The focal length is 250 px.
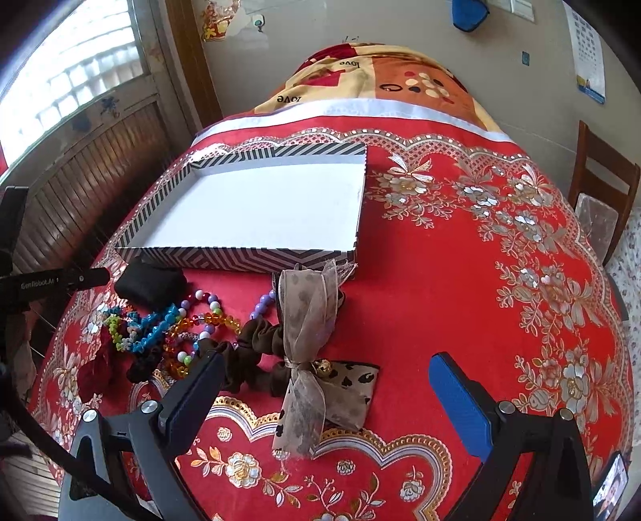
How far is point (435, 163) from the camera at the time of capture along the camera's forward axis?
318 millimetres

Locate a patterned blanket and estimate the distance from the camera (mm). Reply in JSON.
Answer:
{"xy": [381, 80], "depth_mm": 411}

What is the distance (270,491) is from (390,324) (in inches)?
6.02

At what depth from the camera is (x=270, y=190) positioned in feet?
1.05

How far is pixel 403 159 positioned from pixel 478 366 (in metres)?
0.31

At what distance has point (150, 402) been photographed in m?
0.06

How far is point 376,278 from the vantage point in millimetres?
213

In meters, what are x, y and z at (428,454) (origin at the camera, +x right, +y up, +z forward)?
(0.070, -0.112, 0.123)

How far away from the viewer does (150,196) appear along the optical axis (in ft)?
1.34

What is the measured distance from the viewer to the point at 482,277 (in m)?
0.20

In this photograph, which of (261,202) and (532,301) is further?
(261,202)

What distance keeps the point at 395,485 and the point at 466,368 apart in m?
0.10

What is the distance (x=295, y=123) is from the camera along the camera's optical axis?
1.272 feet

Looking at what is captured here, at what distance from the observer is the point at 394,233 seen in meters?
0.25

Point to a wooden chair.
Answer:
[601, 192]

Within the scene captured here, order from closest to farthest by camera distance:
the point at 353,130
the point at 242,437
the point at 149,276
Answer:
the point at 242,437 → the point at 149,276 → the point at 353,130

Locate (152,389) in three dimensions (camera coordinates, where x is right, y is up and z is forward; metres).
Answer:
(-0.153, -0.095, 0.170)

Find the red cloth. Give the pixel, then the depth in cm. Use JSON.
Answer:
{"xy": [481, 281], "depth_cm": 19.7}

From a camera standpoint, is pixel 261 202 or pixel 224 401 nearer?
pixel 224 401

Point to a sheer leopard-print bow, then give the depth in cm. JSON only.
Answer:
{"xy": [309, 353], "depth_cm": 14.1}

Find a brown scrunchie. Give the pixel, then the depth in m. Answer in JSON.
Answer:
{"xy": [257, 357], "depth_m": 0.155}

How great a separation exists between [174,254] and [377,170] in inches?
11.48
